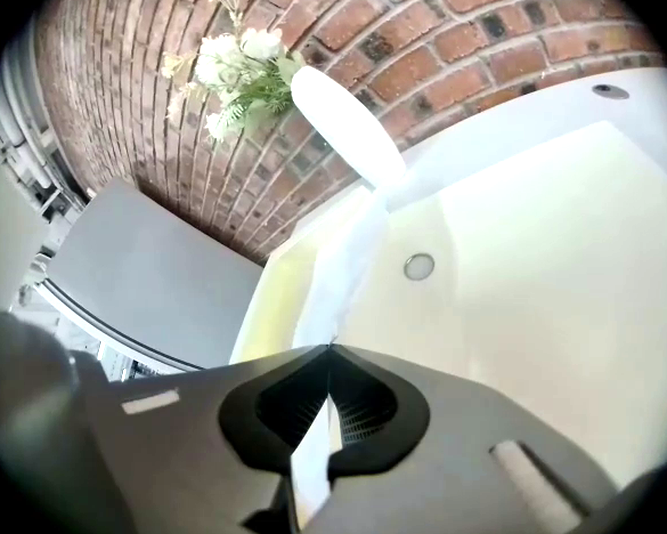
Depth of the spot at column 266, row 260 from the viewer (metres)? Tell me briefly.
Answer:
Somewhere near 0.891 m.
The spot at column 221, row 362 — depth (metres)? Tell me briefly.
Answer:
Roughly 0.569 m.
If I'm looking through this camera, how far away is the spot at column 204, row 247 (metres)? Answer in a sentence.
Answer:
I'd estimate 0.627 m.
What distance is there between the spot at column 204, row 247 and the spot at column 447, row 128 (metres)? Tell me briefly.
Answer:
0.864 m
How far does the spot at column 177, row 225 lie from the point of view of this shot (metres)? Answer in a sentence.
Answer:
The spot at column 177, row 225 sits about 0.555 m away.
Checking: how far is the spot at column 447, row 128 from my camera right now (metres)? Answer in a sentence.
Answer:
The spot at column 447, row 128 sits about 0.219 m away.
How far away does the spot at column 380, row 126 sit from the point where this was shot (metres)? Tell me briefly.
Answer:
0.199 m.
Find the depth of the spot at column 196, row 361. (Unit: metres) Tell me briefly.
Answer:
Looks like 0.504 m.
